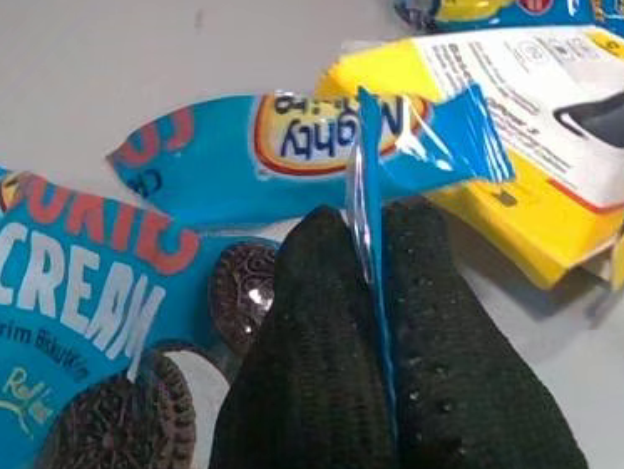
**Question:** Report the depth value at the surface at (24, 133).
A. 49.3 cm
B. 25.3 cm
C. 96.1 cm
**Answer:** B.

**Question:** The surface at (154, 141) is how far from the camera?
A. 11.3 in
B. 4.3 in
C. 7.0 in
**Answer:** C.

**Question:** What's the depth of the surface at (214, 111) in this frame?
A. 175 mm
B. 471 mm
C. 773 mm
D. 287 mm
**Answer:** A.

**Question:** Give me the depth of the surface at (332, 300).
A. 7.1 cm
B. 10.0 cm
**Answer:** A.

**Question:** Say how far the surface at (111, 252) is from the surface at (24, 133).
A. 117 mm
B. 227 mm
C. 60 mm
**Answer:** A.

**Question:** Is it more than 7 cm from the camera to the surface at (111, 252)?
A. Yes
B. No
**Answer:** A.

